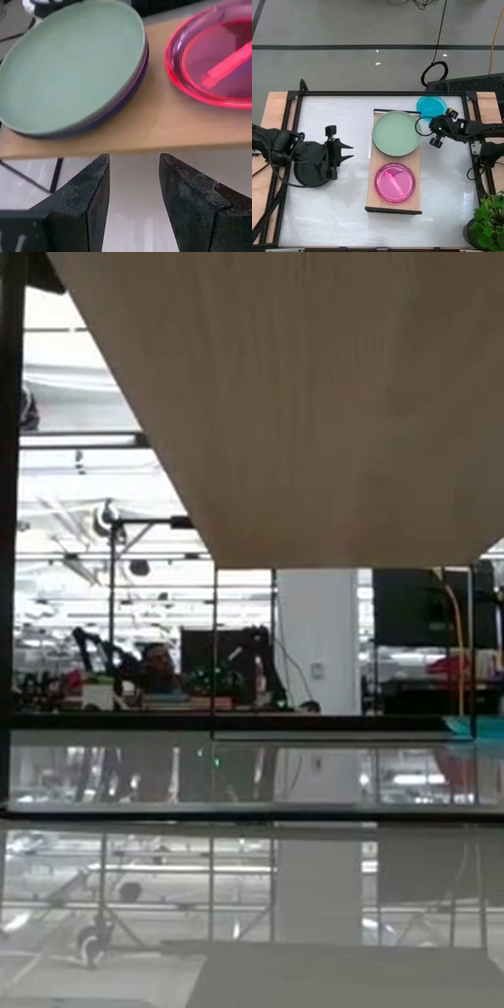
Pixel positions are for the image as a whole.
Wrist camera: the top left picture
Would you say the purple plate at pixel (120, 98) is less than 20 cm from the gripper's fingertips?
yes
